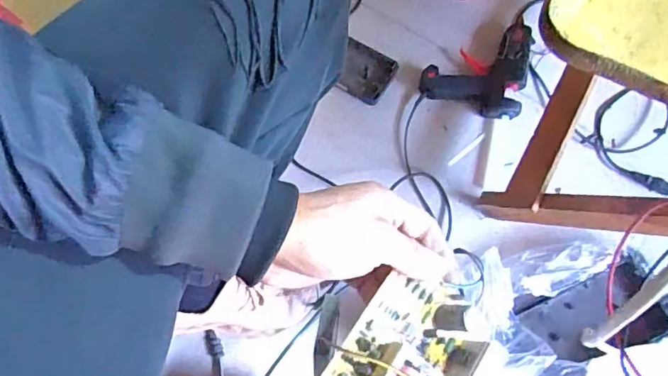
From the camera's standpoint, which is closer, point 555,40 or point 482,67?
point 555,40

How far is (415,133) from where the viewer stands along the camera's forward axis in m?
0.831

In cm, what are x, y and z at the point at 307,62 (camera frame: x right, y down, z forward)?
(-1.8, -8.6, 36.4)

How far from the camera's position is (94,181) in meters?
0.274

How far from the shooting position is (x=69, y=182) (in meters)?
0.273

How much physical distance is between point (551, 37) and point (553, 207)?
43.4 centimetres

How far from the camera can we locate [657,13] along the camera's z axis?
26.3cm

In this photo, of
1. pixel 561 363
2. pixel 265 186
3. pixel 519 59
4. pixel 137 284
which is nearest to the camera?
pixel 265 186

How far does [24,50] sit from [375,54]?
0.641 meters

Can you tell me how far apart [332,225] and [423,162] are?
1.711 feet

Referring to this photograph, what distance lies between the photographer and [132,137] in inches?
11.30

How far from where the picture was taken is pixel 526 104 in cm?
82.4

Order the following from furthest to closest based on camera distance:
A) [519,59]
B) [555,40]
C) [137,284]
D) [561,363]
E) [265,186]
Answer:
[519,59] → [561,363] → [137,284] → [265,186] → [555,40]

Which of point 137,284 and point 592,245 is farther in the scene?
point 592,245

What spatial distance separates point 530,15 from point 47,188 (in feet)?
2.603

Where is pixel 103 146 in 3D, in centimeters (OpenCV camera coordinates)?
(-12.1, -2.2, 27.8)

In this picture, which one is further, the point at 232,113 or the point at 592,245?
the point at 592,245

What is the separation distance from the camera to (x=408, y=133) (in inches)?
32.65

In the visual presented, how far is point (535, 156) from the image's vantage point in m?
0.711

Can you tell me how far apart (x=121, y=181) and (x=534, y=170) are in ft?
1.862

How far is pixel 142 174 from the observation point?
0.932 ft

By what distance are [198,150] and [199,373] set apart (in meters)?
0.528

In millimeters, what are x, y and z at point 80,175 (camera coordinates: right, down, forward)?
(-131, -6, 274)
